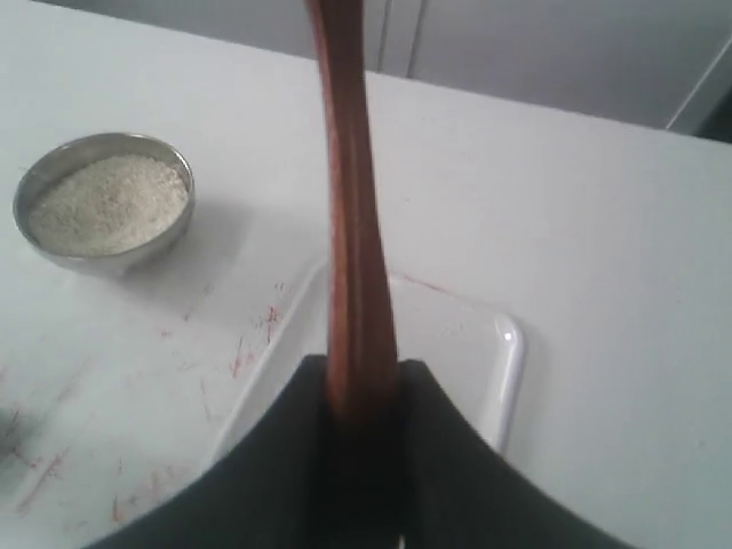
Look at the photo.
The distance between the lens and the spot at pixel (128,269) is 48.4 centimeters.
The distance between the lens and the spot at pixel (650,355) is 48.1 centimeters.
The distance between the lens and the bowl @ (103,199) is 52.2 centimeters.
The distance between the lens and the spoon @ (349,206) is 10.0 centimeters.
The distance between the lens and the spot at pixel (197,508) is 6.5 centimeters.
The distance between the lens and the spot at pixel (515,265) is 53.4 centimeters.
